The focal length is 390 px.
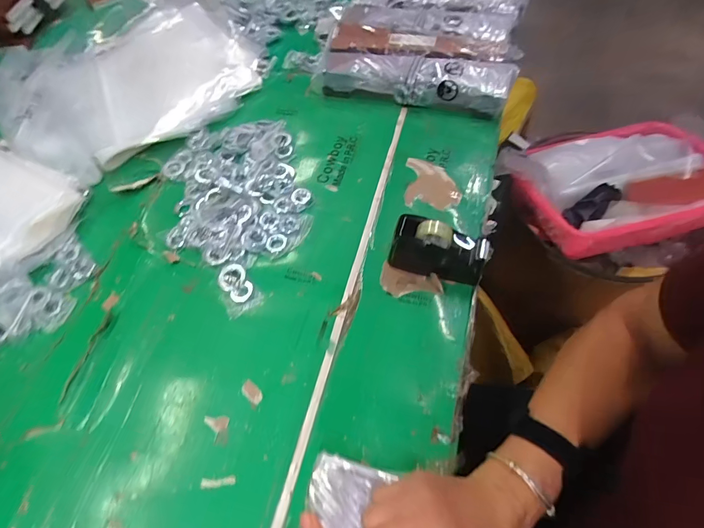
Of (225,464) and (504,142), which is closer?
(225,464)

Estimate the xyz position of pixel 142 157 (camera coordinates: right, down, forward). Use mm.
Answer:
(-335, -170, 620)

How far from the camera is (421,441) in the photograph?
40.1cm

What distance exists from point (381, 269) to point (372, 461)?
22.2cm

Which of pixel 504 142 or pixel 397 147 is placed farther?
pixel 504 142

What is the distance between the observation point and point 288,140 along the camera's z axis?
0.62 metres

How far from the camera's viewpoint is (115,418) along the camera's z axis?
0.43 metres

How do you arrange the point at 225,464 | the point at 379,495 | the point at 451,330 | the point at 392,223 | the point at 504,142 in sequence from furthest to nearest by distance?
the point at 504,142 > the point at 392,223 > the point at 451,330 > the point at 225,464 > the point at 379,495

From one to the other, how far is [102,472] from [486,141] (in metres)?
0.66

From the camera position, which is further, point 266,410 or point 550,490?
point 266,410

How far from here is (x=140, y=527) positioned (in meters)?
0.38

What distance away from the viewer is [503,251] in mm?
855

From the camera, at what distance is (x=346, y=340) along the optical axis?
463 millimetres

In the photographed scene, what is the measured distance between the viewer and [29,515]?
387 mm

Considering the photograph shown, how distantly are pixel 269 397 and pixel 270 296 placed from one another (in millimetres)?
125

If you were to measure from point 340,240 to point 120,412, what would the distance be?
33.0cm

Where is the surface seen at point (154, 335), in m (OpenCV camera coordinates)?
(-0.240, 0.087, 0.473)

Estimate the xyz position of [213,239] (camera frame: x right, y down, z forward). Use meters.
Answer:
(-0.187, -0.032, 0.522)

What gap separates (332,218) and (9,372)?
1.425 feet

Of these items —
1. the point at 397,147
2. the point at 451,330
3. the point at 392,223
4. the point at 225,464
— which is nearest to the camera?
the point at 225,464

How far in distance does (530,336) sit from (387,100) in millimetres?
630

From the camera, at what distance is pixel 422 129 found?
0.63m

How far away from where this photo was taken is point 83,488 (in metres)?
0.40
